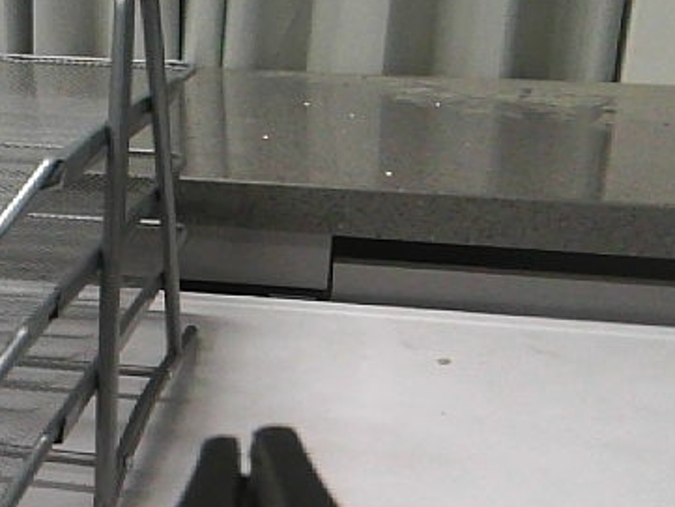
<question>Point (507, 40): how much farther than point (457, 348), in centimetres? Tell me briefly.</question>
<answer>It's 70.3 cm deeper.</answer>
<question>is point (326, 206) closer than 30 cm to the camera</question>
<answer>No.</answer>
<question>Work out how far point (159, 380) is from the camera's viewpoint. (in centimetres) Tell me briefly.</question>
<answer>The camera is 53.8 cm from point (159, 380).</answer>
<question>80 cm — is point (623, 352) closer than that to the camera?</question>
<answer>Yes.</answer>
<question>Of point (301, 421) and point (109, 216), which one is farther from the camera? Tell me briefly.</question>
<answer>The farther one is point (301, 421).</answer>
